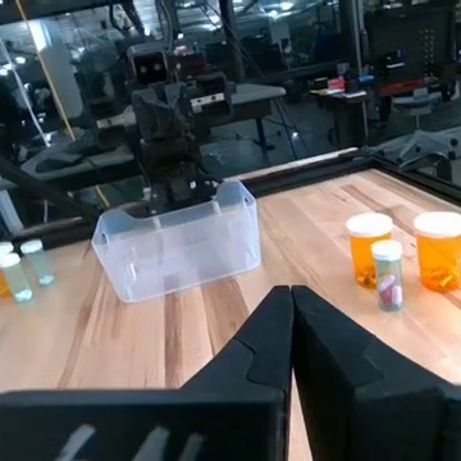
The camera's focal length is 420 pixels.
Sweeping your eyes across from the right edge, would the smaller whitish bottle at column 388, row 250 be seen before or after the midpoint?
Answer: before
Pushing the white cap at column 368, row 224 from its left side in the image, would it travel toward the middle or the edge of the photo?
Answer: the edge
